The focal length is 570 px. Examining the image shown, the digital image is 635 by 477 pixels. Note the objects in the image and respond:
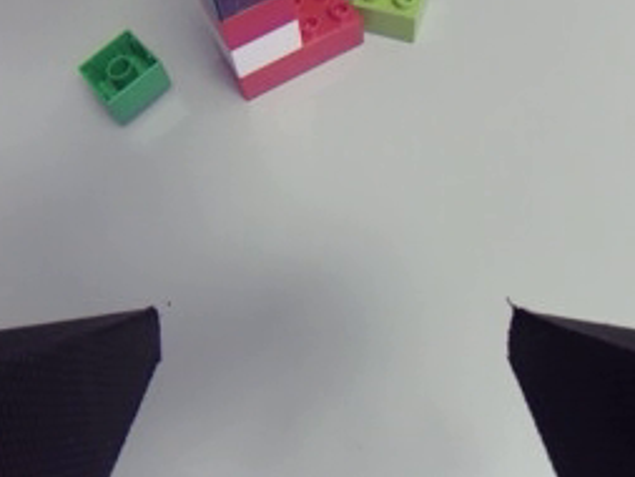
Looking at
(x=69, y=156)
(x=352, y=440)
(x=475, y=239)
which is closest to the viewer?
(x=352, y=440)

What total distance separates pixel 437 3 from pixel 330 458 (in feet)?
0.72

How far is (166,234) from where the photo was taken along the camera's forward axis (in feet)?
0.78

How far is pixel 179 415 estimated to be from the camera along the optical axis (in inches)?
8.41

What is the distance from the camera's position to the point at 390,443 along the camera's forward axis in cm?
20.4

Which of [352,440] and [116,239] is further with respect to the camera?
[116,239]

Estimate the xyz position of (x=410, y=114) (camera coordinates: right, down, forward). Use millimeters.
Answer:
(41, -55, 248)

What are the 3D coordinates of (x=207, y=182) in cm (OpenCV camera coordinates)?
(-4.8, -2.4, 24.5)

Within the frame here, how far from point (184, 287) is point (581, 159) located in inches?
7.08

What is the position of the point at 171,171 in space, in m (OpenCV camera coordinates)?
(-0.065, -0.029, 0.248)

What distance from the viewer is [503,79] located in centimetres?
25.0

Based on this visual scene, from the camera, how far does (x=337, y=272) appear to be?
0.746 feet

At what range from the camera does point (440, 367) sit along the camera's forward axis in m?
0.21

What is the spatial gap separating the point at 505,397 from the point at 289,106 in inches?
6.12

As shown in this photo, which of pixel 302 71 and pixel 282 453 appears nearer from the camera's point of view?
pixel 282 453

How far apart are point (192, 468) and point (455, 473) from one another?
0.326 feet

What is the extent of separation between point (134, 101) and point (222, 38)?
0.06 metres

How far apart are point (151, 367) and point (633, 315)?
0.623 ft

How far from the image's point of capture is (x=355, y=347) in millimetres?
217

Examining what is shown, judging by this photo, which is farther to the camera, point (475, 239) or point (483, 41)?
point (483, 41)

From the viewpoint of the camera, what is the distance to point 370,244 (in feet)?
0.75

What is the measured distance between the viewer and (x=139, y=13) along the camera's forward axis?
0.28 meters

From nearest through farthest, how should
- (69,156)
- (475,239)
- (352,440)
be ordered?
1. (352,440)
2. (475,239)
3. (69,156)
